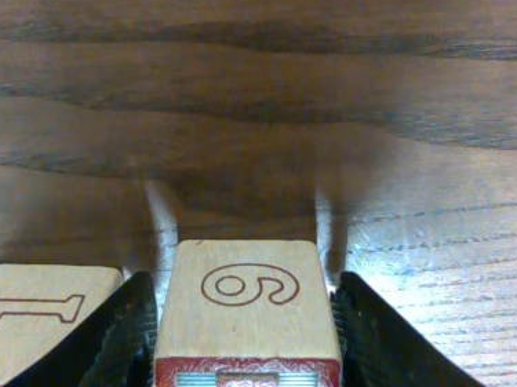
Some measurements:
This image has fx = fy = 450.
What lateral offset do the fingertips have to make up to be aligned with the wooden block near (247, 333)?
right: 0.2 cm
